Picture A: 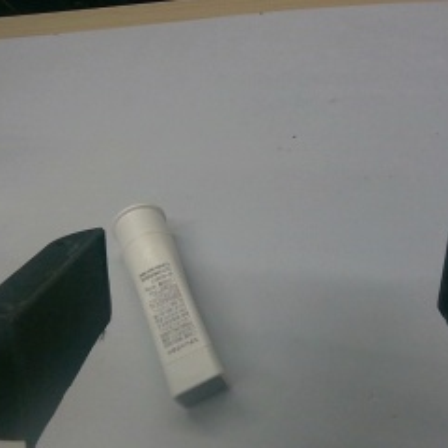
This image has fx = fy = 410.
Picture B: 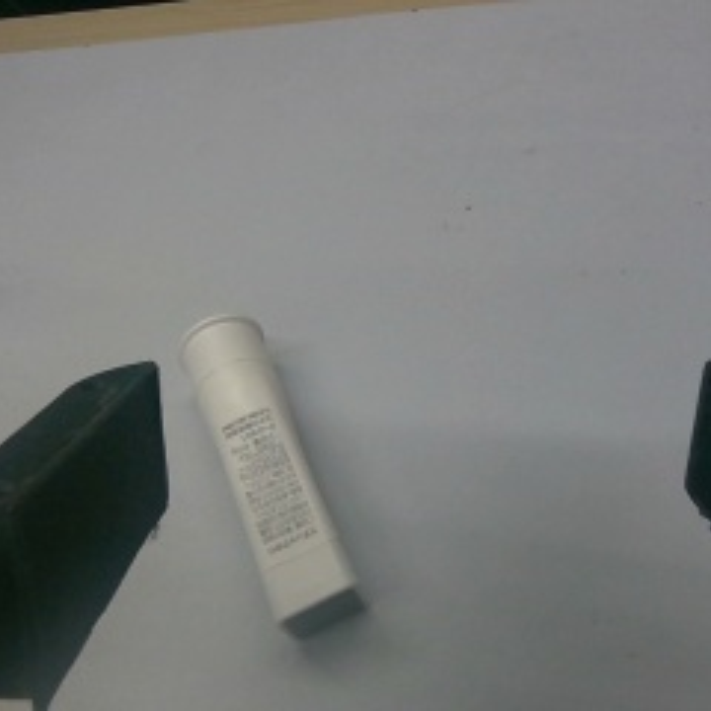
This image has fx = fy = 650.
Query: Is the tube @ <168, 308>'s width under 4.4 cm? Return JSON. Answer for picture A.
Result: {"answer": true}
